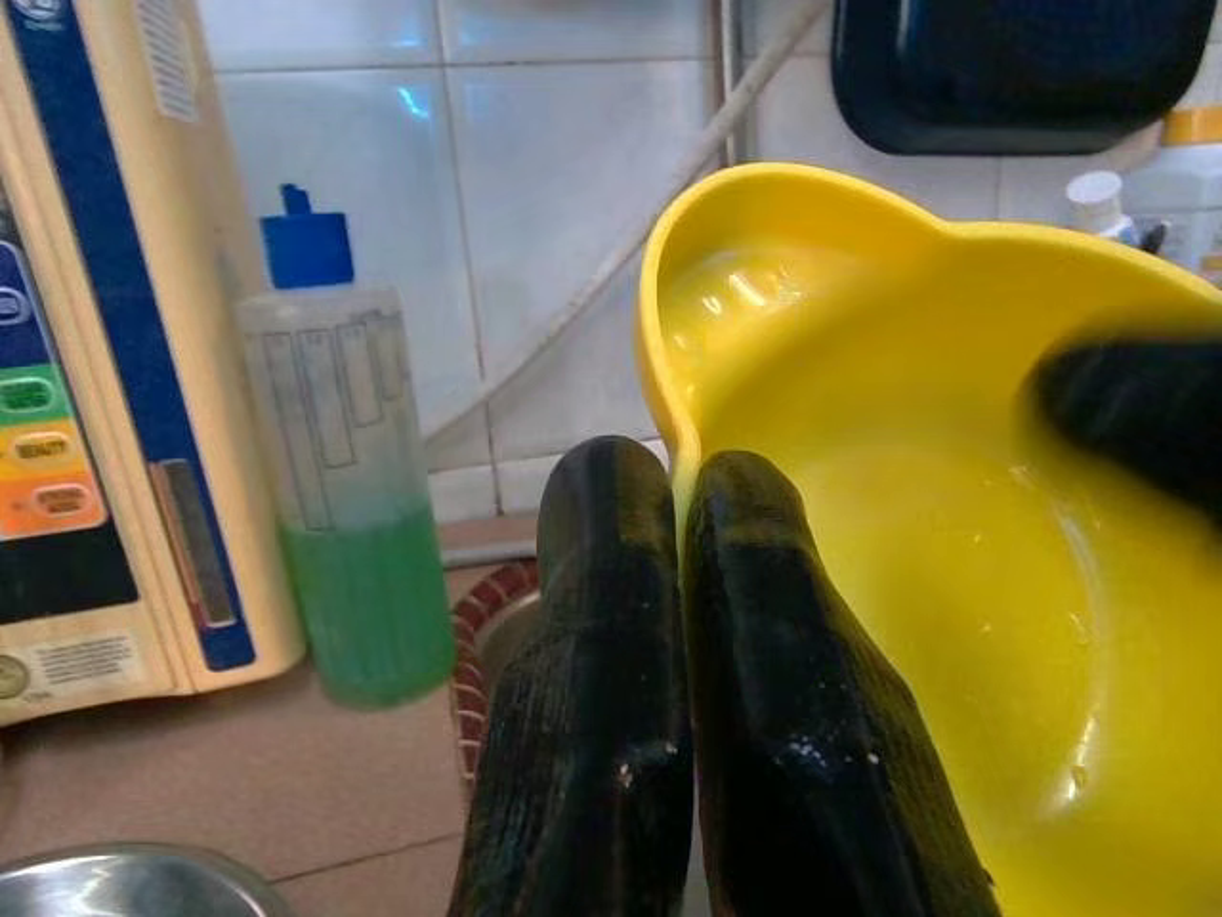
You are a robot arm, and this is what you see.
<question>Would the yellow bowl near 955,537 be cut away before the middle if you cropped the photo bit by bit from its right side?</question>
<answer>yes</answer>
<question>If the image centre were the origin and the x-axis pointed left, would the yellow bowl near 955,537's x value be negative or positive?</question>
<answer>negative</answer>
